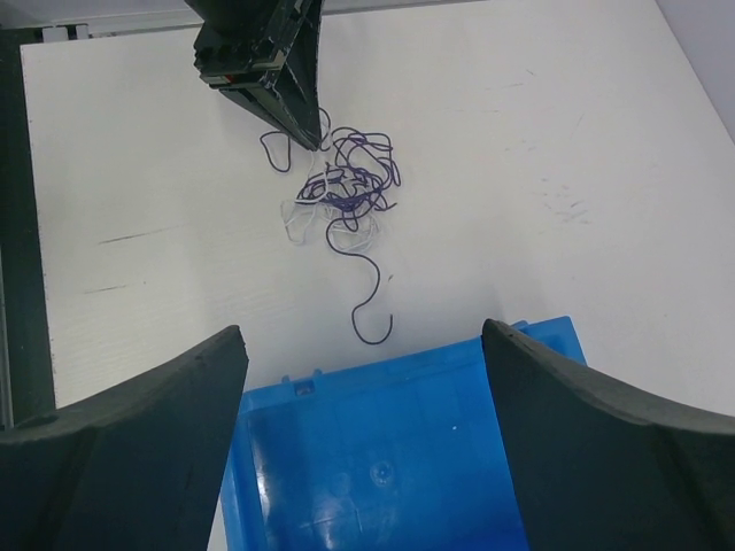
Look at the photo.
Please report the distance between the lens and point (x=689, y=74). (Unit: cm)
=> Approximately 52cm
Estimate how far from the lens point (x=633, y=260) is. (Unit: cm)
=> Approximately 43cm
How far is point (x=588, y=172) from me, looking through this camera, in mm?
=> Approximately 457mm
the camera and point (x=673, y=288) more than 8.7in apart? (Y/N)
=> Y
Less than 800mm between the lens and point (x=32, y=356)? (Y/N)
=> Y
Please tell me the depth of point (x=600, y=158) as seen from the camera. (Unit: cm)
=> Approximately 46cm
